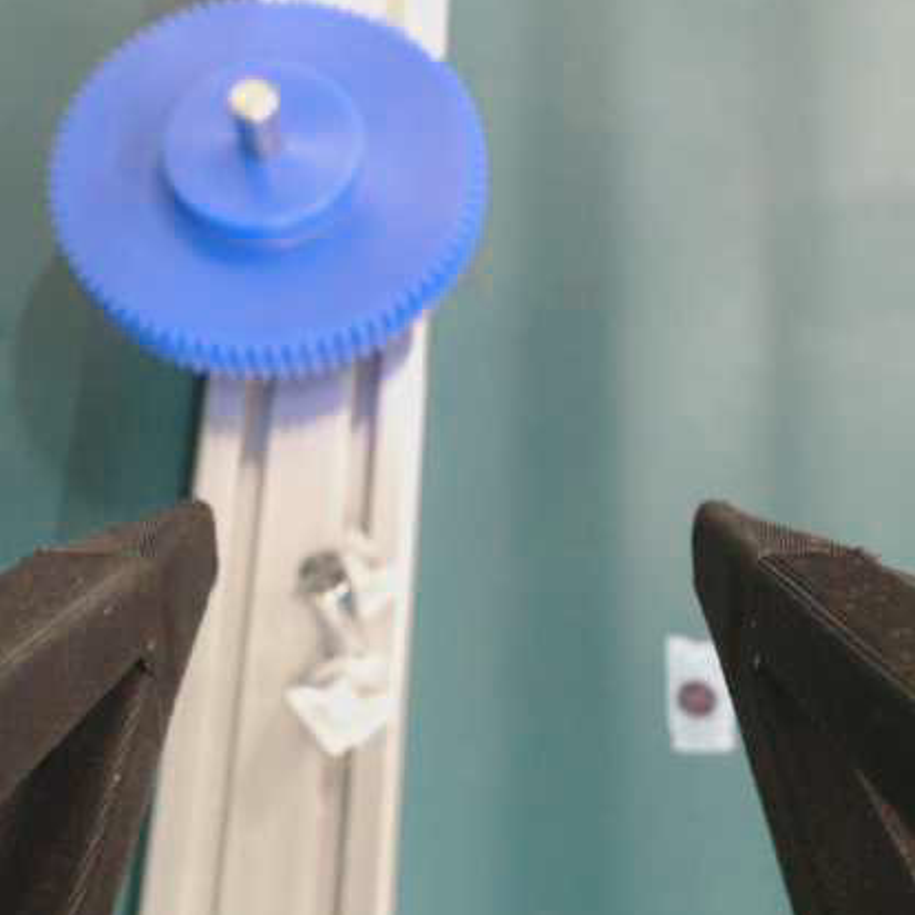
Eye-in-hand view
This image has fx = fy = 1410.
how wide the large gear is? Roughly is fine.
Approximately 118 millimeters.

